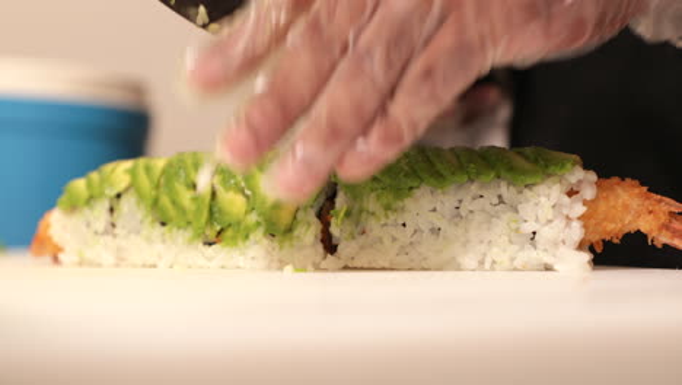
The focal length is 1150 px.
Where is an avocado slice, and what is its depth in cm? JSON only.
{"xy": [184, 194], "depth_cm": 41.7}
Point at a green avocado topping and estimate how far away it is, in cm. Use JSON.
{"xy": [276, 218], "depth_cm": 39.9}
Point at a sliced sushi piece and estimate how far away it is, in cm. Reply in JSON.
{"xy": [179, 220], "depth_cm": 41.9}
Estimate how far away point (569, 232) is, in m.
0.387
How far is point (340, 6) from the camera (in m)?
0.353
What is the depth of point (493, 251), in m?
0.395
